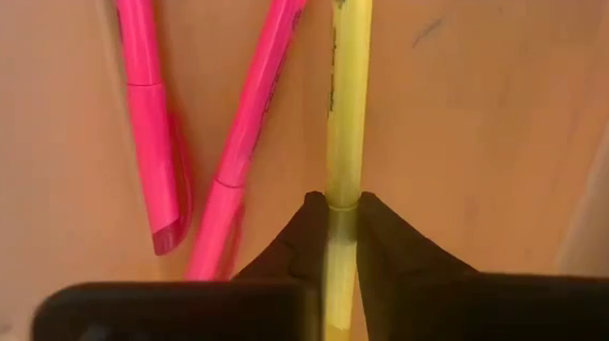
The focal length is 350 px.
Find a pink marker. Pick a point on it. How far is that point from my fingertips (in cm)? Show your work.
Where the fingertips would meet: at (338, 208), depth: about 10.9 cm
Pink marker: at (147, 97), depth: about 10.6 cm
Ahead = object depth - fingertip depth = 10.6 - 10.9 = -0.3 cm
Right of the fingertips: about -5.9 cm
Down from the fingertips: about -3.4 cm
Straight-line distance = sqrt(ahead^2 + right^2 + down^2) = sqrt((-0.3)^2 + (-5.9)^2 + (-3.4)^2) = 6.8 cm
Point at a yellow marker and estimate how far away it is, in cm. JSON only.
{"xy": [345, 88], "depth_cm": 8.9}
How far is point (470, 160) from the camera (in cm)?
13.0
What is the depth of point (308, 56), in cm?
11.3
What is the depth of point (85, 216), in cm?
13.7
